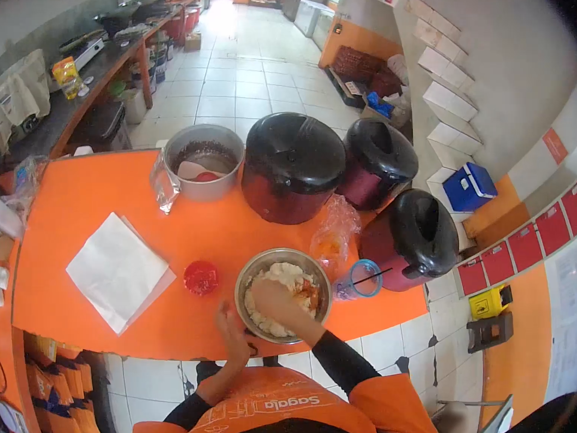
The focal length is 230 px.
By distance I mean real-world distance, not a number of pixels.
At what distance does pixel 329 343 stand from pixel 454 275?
228.5cm

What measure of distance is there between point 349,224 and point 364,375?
1.516ft

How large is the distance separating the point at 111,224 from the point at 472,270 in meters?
2.917

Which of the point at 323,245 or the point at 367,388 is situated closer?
the point at 367,388

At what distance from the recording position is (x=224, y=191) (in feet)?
2.267

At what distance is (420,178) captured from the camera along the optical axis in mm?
1930

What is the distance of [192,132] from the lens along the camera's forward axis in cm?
65.7

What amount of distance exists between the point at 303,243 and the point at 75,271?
0.703 m

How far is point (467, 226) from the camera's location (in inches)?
76.30

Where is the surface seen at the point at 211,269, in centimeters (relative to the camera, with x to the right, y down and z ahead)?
(-19.5, 13.7, 55.7)

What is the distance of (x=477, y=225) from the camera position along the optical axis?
5.875 ft

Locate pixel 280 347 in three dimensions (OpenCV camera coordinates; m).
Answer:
(-0.016, 0.431, 0.676)

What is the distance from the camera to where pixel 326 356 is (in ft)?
1.182

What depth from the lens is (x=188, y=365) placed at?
3.395 feet

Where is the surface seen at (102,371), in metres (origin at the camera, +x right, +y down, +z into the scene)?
(-0.998, 0.872, 0.731)

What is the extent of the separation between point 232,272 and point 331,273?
12.42 inches

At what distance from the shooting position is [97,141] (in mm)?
1116

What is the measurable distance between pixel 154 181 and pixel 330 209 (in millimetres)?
555

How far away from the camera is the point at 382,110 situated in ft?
8.999
